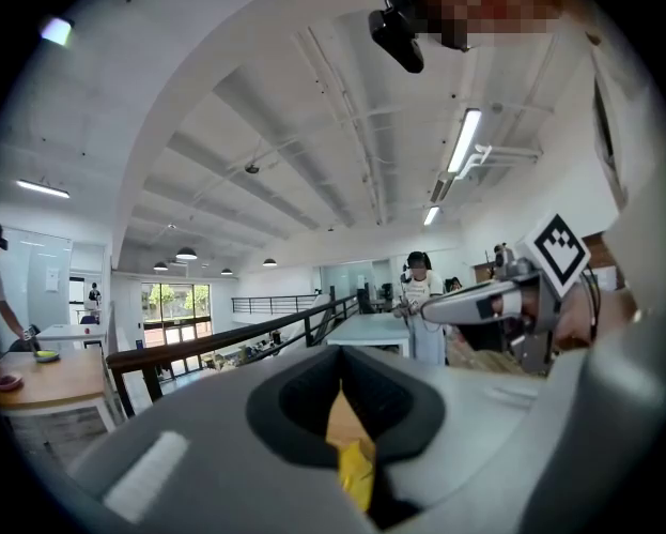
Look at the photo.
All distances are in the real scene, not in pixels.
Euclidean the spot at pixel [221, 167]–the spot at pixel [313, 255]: 4.34 m
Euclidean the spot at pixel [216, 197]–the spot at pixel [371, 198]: 4.12 m
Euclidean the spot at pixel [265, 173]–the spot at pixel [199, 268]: 4.91 m
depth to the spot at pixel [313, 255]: 6.39 m
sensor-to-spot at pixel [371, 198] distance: 3.91 m
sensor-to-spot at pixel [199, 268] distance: 5.42 m
